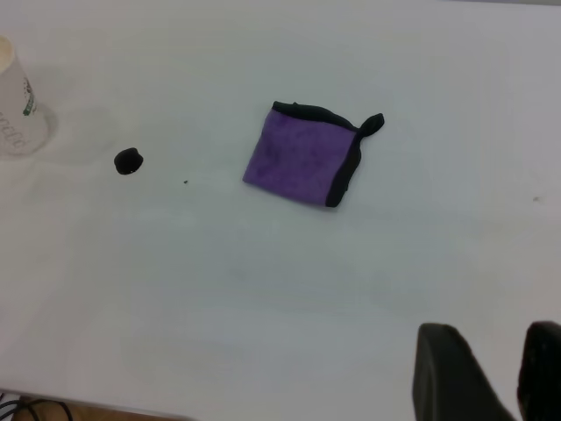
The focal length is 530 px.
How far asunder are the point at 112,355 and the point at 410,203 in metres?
0.330

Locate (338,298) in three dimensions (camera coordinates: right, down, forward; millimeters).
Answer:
(60, 80, 509)

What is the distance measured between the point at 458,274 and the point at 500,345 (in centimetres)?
7.4

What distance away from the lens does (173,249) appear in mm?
547

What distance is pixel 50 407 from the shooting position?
48.3 centimetres

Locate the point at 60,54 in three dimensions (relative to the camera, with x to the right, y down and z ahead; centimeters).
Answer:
(-28.3, -21.2, 71.0)

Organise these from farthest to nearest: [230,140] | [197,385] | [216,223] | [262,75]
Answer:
1. [262,75]
2. [230,140]
3. [216,223]
4. [197,385]

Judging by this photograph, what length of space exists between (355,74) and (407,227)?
22.2 cm

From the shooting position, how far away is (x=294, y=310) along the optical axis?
505 millimetres

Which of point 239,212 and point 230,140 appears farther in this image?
point 230,140

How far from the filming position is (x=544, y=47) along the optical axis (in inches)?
26.17

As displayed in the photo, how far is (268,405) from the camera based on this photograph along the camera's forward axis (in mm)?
462

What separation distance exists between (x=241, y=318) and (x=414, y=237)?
0.191 meters

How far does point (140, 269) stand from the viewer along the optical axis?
53.8 cm

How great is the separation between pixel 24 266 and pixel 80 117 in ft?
0.657

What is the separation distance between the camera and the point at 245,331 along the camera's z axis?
497 mm

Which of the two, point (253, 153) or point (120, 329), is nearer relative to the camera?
point (120, 329)

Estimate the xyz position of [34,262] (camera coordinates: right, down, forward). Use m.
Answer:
(-0.246, 0.049, 0.550)

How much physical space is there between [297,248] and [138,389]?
0.651ft

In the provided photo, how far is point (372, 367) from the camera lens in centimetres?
47.4

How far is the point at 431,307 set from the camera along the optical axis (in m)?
0.499

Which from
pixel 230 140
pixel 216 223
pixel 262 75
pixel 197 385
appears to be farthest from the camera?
pixel 262 75

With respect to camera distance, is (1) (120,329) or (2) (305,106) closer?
(1) (120,329)
